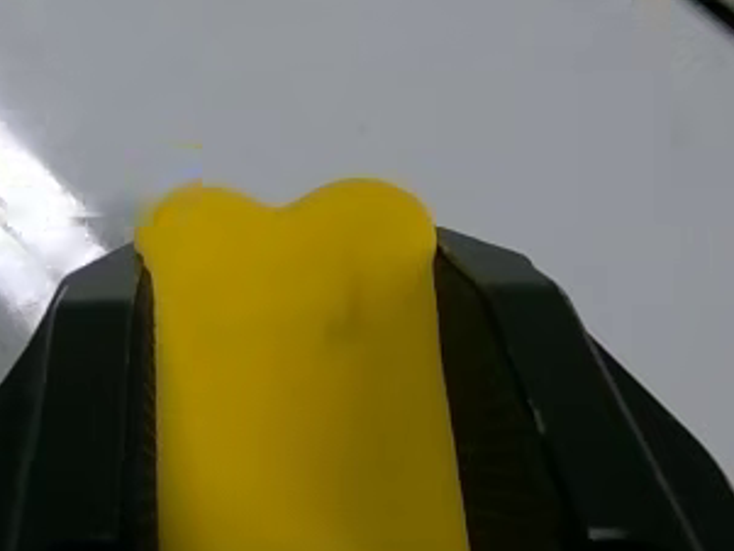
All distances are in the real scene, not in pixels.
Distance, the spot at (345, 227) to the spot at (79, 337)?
3.1 cm

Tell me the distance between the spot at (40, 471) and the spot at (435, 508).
3.5 cm

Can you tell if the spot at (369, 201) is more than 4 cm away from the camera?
yes

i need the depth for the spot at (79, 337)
7.5 cm

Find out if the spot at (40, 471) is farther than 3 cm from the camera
yes

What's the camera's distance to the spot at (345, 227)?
9.6 cm

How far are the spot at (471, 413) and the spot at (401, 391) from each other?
0.8 cm

